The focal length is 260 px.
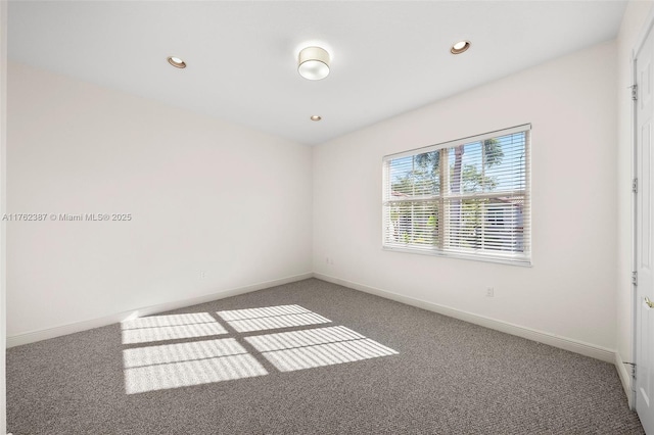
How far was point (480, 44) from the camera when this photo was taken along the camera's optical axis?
2.30 metres

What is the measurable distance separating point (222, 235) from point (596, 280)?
178 inches

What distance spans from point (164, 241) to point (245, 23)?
9.48 feet

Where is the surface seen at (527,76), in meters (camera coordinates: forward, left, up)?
(2.69, -2.10, 1.48)

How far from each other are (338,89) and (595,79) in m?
2.43

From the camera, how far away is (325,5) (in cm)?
188

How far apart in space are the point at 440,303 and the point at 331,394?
2139mm

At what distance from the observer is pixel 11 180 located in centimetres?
257

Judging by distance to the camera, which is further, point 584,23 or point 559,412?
point 584,23

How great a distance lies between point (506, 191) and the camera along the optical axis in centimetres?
290

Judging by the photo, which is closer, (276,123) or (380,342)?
(380,342)

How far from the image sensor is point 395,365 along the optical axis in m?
2.28

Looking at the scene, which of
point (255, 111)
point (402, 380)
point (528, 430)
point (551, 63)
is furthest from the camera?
point (255, 111)

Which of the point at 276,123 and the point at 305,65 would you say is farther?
the point at 276,123

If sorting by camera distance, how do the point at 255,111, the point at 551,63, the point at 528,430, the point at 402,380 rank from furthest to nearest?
the point at 255,111
the point at 551,63
the point at 402,380
the point at 528,430

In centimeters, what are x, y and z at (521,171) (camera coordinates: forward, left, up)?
(279, -210, 50)

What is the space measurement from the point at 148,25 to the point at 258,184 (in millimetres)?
2724

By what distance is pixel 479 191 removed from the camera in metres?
3.13

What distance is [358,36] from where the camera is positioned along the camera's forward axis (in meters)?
2.19

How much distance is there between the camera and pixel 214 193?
4.05m

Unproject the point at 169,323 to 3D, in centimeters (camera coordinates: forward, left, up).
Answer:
(315, 193, -129)

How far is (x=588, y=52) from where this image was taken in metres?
2.36

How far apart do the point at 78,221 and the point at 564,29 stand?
5096 mm
